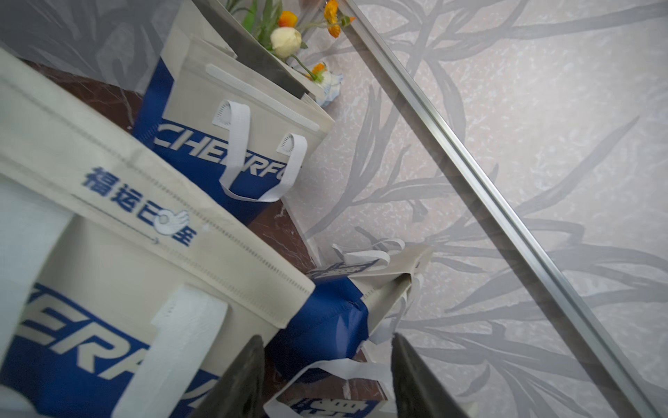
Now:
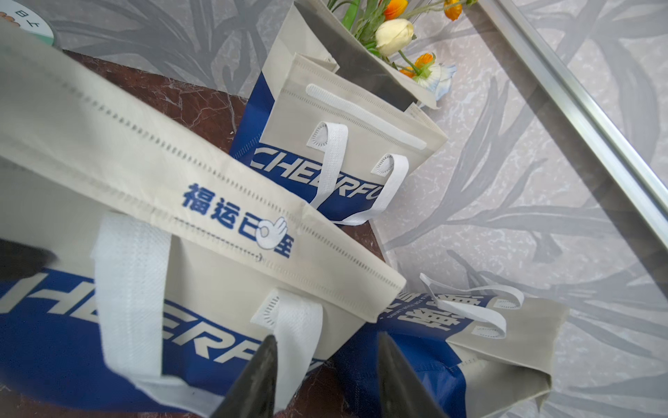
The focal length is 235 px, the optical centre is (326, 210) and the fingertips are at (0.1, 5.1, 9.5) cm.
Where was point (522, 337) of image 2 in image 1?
[399, 263]
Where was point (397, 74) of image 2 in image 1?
[291, 70]
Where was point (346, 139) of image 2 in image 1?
[249, 118]
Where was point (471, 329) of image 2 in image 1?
[368, 269]
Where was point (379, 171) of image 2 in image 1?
[283, 150]
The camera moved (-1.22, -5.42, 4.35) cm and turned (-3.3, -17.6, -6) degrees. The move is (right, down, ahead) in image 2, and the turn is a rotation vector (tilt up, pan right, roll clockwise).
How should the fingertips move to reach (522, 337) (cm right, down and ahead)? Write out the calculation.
Match in image 1: (399, 263)
Lens distortion: small
Without the rotation = (399, 263) rotated by (3.3, 17.6, 6) degrees = (481, 269)
Shift in y = 269 − 337 = -68 px
Pixels from centre = 269 − 210 = 59 px
Depth = (focal length × move down − pixels from centre × move ahead) / shift = (235 × (-5.42) − 59 × 4.35) / (-68) = (-1273.7 − 256.65) / (-68) = -1530.35 / (-68) = 22.5 cm
Right of the camera ≈ 18.9 cm
Down from the camera ≈ 11.3 cm
Offset = (right, down, depth) − fingertips = (18.9, 11.3, 22.5) − (0.1, 5.1, 9.5) = (18.8, 6.2, 13.0) cm
Between the fingers? no
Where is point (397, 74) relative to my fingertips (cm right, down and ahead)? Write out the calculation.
Match in image 1: (291, 70)
Lens distortion: small, but non-square pixels can throw off triangulation
Estimated depth ≈ 25.5 cm
Right of the camera ≈ 7.8 cm
Down from the camera ≈ -13.8 cm
Offset = (right, down, depth) − fingertips = (7.8, -13.8, 25.5) − (0.1, 5.1, 9.5) = (7.7, -18.9, 16.0) cm
Between the fingers? no
